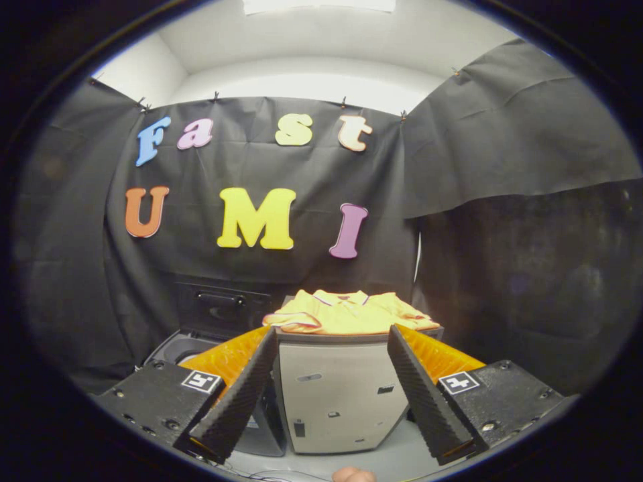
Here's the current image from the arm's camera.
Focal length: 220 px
Prompt: Depth comparison between the pale cabinet at x=338, y=395 and the black cloth wall at x=492, y=147: which is farther? Format: JSON
Response: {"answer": "black cloth wall"}

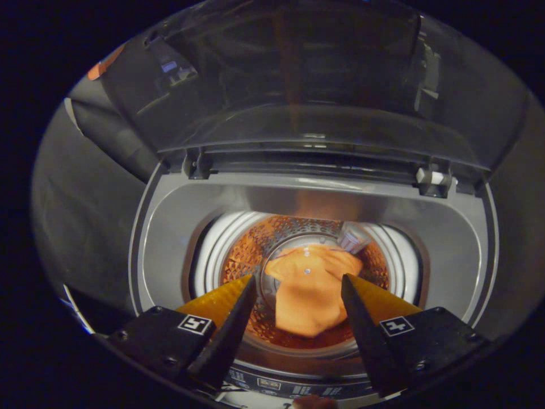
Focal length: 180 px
Prompt: Depth comparison between the spot at pixel x=384, y=321 and the grey top-loading washing machine at x=162, y=227: which is farther? Format: JSON
Response: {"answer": "grey top-loading washing machine at x=162, y=227"}

